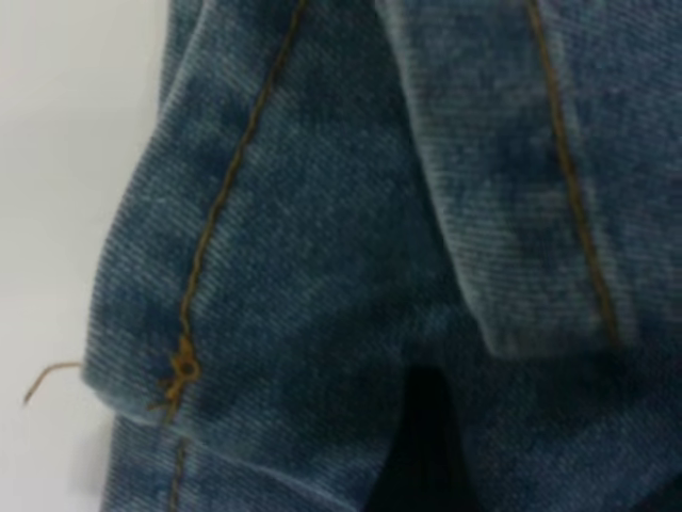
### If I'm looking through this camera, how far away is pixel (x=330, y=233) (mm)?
116 millimeters.

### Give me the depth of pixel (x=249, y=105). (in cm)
11.6 centimeters.

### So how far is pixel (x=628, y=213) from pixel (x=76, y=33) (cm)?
10.4 centimeters.

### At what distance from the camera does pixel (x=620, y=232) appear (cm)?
11.2 centimeters.

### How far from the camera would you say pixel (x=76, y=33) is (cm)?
12.2 centimeters.

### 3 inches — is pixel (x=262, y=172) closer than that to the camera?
Nope.

